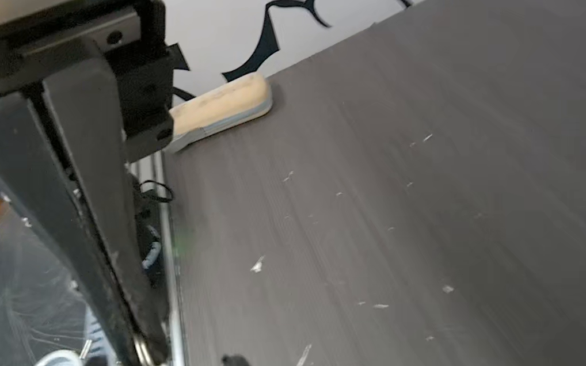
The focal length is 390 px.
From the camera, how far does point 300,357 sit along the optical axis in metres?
0.40

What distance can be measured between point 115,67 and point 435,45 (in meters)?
0.58

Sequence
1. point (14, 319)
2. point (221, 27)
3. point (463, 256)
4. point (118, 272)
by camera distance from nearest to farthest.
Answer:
point (118, 272) < point (463, 256) < point (14, 319) < point (221, 27)

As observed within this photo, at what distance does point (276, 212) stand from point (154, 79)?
374 mm

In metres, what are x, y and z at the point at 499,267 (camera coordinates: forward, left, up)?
(0.421, -0.169, -0.068)

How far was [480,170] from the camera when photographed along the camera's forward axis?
0.49 metres

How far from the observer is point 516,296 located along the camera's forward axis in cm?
40.5

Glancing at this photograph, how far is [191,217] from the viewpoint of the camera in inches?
20.69

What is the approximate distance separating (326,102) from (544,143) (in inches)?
9.39

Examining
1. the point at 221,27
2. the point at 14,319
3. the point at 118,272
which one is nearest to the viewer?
the point at 118,272

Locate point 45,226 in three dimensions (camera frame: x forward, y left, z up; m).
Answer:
(0.087, 0.063, -0.011)

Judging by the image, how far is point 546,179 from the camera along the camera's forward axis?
1.531 feet

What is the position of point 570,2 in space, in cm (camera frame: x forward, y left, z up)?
(61.5, -33.2, 22.0)

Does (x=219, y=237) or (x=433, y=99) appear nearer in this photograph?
(x=219, y=237)

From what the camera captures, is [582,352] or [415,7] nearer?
[582,352]

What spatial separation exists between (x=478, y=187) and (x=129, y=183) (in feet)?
1.42

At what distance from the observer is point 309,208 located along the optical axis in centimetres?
49.7

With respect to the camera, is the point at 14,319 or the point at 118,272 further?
the point at 14,319

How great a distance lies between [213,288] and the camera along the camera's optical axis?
456 millimetres

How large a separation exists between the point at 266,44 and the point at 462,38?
0.964 feet

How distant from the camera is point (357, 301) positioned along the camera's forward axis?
0.42 meters

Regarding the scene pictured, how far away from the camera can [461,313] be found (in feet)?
1.32

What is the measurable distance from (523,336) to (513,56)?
334 mm
